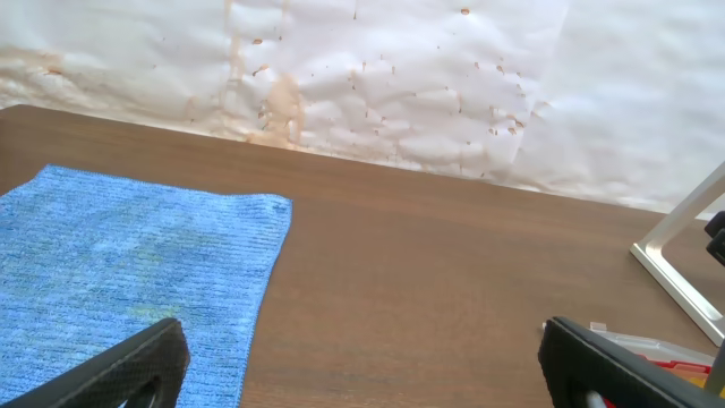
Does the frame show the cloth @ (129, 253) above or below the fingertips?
The cloth @ (129, 253) appears above the fingertips in the frame.

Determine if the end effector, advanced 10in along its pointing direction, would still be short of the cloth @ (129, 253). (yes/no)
no

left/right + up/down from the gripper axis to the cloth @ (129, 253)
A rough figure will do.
You'd move 0.22m to the left and 0.12m down.

